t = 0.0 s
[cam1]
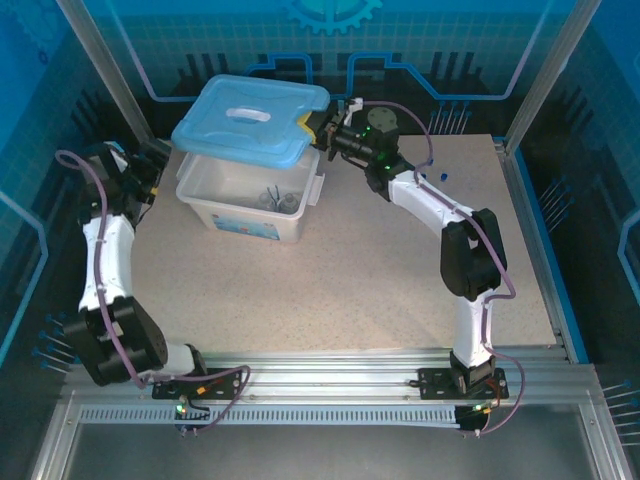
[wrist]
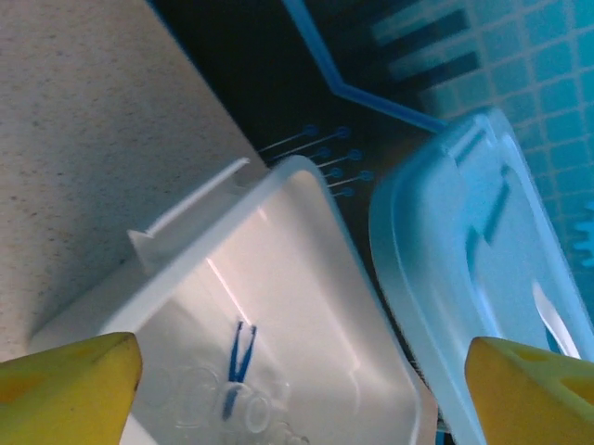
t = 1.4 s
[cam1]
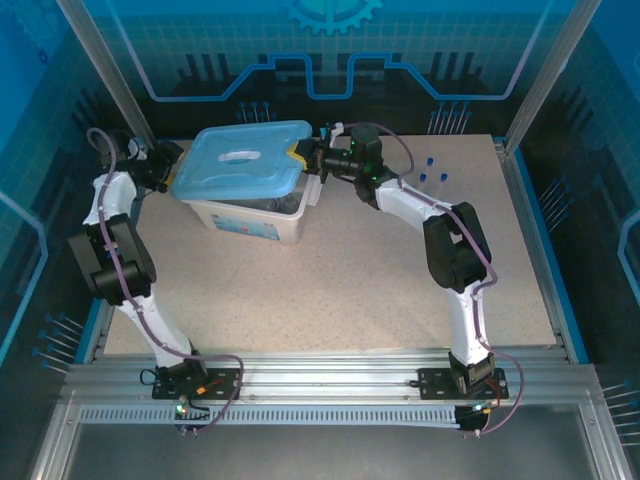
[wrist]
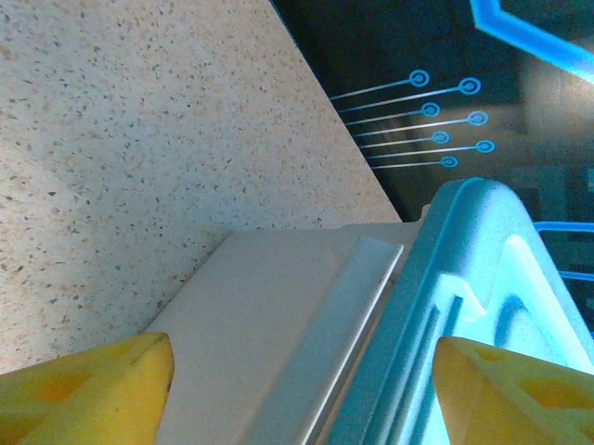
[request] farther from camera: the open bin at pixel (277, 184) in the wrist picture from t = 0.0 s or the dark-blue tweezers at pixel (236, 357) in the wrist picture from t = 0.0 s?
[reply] The dark-blue tweezers is the more distant one.
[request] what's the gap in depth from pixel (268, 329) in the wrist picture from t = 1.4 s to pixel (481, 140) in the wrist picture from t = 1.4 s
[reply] Depth difference is 0.186 metres.
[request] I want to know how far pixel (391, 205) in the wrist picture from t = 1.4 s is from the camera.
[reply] The camera is 0.476 metres from pixel (391, 205) in the wrist picture from t = 1.4 s.
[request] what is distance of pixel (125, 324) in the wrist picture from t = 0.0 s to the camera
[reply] The camera is 0.160 metres from pixel (125, 324) in the wrist picture from t = 0.0 s.
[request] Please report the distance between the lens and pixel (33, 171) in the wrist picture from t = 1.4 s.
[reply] Depth: 0.180 metres.
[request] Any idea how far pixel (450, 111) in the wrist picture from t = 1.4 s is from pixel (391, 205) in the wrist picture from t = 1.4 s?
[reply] Close to 0.162 metres.
